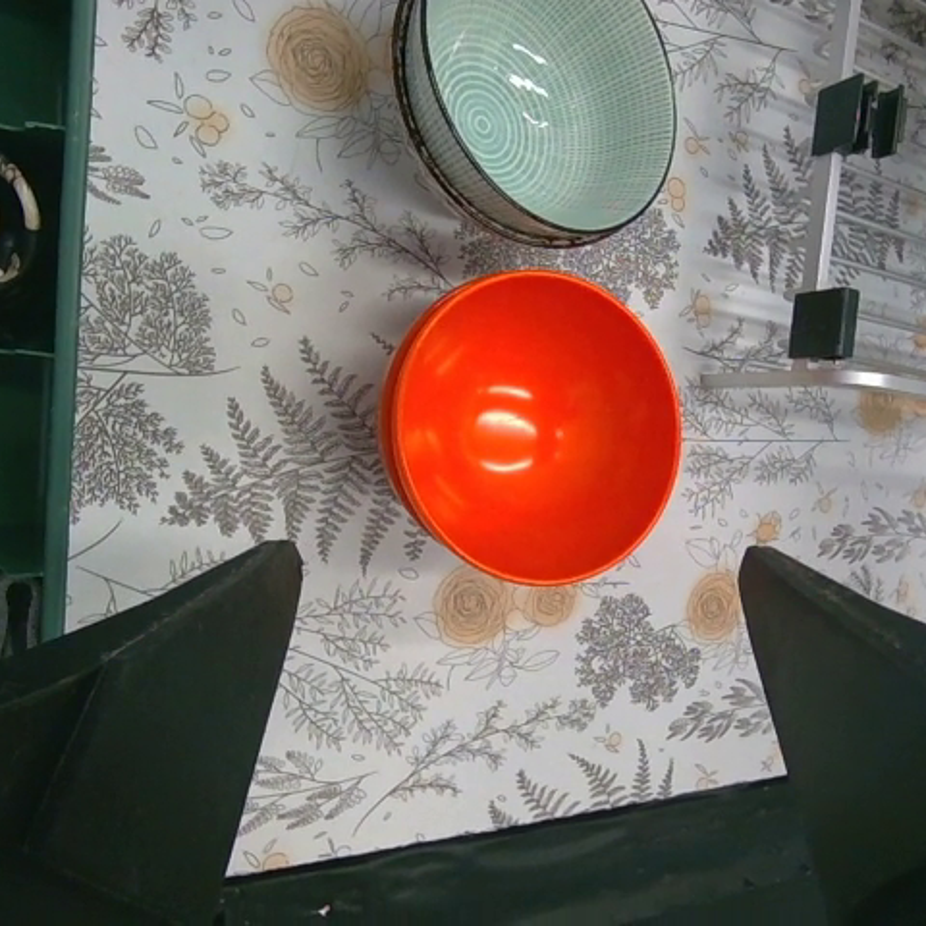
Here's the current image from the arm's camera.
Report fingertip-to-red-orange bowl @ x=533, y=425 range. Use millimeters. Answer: roughly 172 mm
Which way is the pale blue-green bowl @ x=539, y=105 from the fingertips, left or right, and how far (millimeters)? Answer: 6 mm right
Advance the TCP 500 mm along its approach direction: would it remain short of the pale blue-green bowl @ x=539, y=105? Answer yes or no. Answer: no
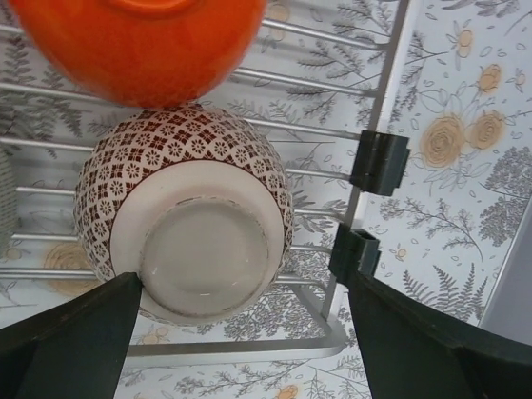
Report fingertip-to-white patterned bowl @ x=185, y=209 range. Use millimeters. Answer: roughly 36 mm
